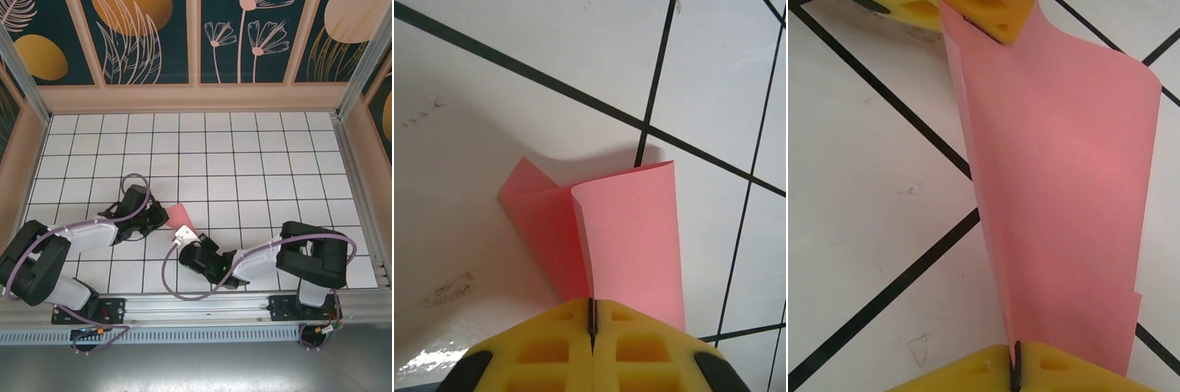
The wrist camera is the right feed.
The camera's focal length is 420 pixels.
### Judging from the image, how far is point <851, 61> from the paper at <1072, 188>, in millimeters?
Around 87 millimeters

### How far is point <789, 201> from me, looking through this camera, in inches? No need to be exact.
Around 5 inches

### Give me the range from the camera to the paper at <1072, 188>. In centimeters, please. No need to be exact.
Around 14 centimeters

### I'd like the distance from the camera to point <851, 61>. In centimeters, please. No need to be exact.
Around 15 centimeters

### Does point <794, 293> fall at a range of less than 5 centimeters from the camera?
Nope

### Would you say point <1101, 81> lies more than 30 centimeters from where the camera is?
Nope

